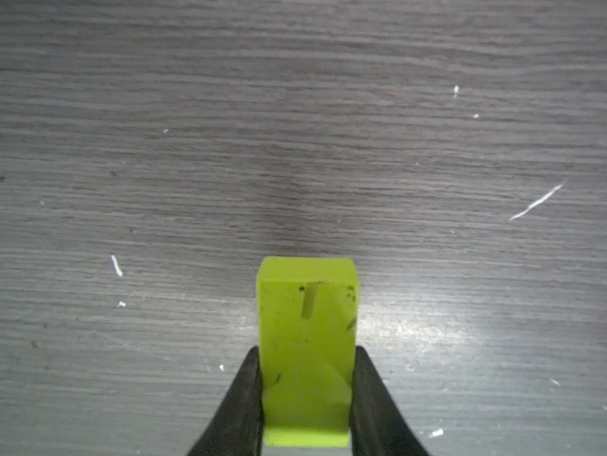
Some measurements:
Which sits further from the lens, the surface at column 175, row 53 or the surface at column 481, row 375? surface at column 481, row 375
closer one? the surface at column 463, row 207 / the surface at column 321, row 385 surface at column 321, row 385
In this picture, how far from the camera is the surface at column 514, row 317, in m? 0.116
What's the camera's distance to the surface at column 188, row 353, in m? 0.124
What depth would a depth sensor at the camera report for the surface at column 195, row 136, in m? 0.101
